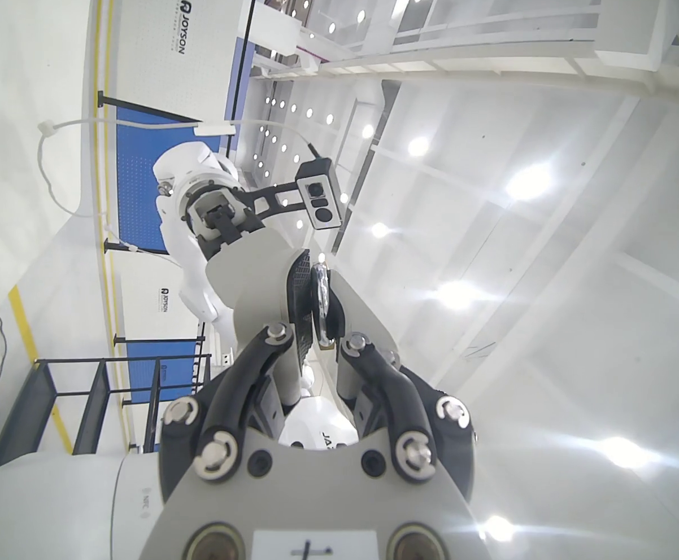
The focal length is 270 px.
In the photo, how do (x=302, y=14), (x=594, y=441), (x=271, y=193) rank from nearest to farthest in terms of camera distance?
(x=271, y=193) < (x=594, y=441) < (x=302, y=14)

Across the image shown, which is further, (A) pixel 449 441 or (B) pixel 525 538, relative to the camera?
(B) pixel 525 538

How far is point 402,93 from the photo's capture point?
4788mm

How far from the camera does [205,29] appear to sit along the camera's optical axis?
191.4cm

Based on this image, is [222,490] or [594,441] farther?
[594,441]

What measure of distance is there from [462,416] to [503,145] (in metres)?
4.747

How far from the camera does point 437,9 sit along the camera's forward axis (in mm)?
3866

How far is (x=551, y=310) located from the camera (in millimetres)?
3446

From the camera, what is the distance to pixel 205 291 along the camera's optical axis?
0.415 m

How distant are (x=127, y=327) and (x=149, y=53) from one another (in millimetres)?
3345

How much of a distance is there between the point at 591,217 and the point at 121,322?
6231 mm

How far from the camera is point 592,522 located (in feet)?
8.445

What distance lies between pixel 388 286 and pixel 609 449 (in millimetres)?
3527

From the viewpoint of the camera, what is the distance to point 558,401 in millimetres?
3204

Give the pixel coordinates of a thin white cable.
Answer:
[46, 127]

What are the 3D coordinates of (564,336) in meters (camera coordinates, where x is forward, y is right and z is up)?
(3.279, 2.695, -0.675)

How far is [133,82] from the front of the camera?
6.481 feet

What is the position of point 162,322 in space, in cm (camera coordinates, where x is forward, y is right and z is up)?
(376.1, -258.1, -62.6)
